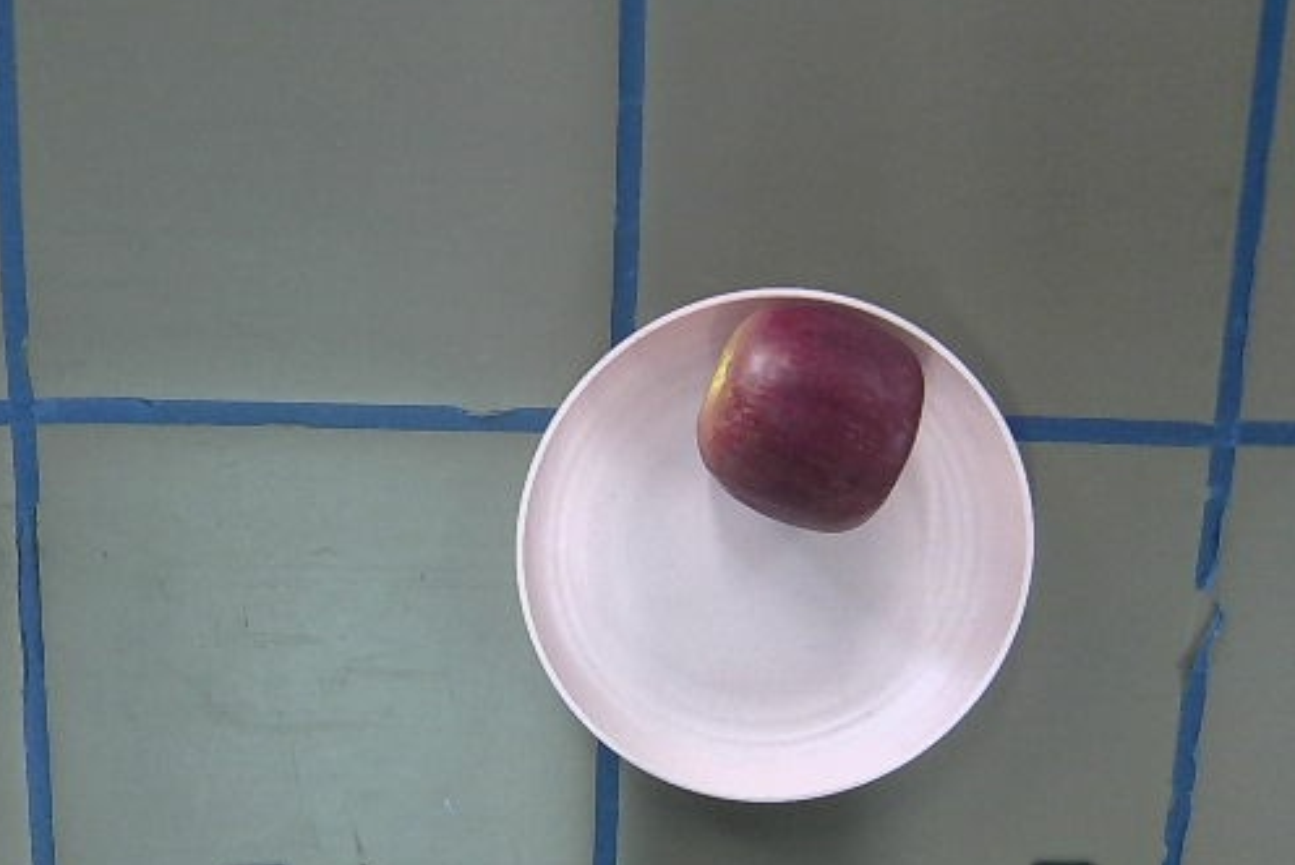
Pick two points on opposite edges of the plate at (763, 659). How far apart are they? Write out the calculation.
Actual size: about 19.7 cm
Edge pixels: (518, 544), (1032, 544)
Size in the image = 1032 - 518 = 514 px
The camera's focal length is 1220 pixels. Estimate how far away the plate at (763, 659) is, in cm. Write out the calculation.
Depth = focal length * actual size / size in the image = 1220 * 19.7 / 514 = 46.8 cm
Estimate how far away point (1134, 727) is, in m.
0.506
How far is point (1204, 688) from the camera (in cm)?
50.3
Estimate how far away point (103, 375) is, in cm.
48.6
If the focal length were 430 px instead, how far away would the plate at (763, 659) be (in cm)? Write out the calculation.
Depth = focal length * actual size / size in the image = 430 * 19.7 / 514 = 16.5 cm
